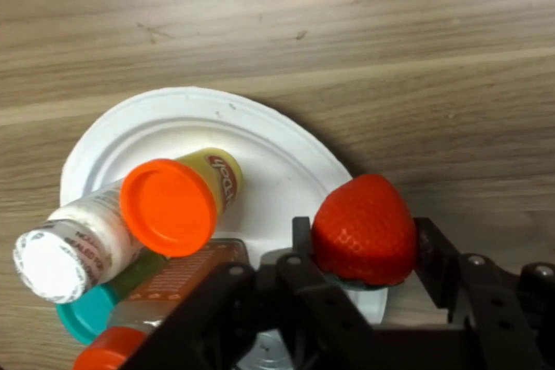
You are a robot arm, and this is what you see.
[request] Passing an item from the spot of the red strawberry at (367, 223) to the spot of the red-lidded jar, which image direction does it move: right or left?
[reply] left
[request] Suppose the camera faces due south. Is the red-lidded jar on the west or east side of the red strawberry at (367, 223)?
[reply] east
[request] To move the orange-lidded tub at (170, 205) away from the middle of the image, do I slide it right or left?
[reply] left
